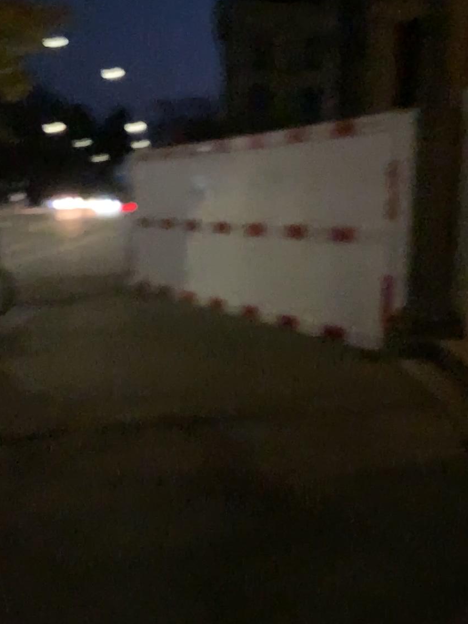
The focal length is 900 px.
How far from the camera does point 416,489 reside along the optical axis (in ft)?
13.8

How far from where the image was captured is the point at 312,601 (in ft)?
9.98

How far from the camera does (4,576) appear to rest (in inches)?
130

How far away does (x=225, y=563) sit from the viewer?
337 cm

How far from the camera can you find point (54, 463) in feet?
15.4

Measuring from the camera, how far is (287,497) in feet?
13.5

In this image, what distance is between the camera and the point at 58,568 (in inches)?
132
